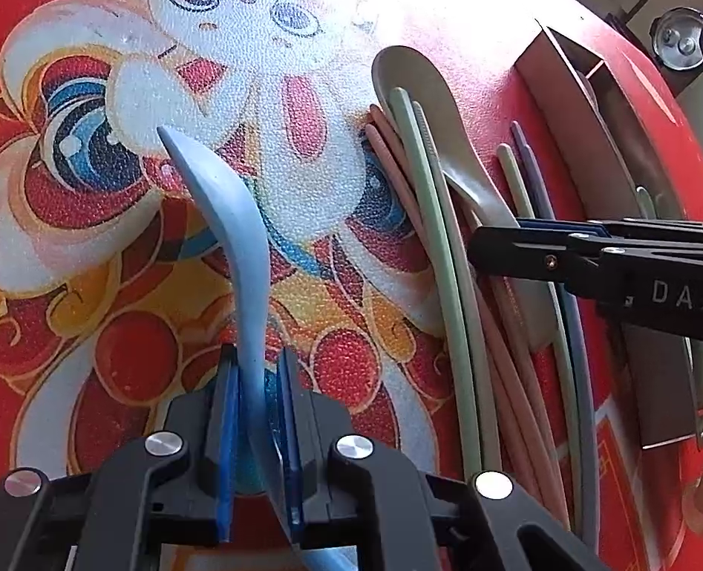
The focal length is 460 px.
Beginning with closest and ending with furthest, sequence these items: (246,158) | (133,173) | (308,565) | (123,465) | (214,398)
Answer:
(123,465) → (214,398) → (308,565) → (133,173) → (246,158)

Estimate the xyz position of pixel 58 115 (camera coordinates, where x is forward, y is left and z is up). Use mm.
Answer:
(129, 102, 60)

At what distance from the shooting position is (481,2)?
32.6cm

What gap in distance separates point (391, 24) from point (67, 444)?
0.866 feet

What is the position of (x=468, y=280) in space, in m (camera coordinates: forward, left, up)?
(0.170, -0.045, 0.001)

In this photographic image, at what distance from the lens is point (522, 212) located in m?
0.218

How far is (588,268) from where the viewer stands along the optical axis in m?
0.134

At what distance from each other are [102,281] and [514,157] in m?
0.218

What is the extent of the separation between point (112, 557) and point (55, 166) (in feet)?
0.414

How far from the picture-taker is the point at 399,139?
0.191 metres

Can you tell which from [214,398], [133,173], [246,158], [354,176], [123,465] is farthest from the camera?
[354,176]

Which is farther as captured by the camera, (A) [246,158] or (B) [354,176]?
(B) [354,176]

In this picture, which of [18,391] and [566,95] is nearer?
[18,391]

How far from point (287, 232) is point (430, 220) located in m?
0.056

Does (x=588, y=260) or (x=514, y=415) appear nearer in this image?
(x=588, y=260)

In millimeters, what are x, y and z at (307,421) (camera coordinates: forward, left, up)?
(89, 8, -27)

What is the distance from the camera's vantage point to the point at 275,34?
19.3cm

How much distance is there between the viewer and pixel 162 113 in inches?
5.88

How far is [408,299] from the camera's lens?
16.9 centimetres

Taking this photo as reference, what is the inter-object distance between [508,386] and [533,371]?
0.018 metres

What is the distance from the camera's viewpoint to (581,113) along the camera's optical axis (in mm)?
248

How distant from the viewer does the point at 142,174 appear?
0.138 meters

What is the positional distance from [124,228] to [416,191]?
11.1 cm
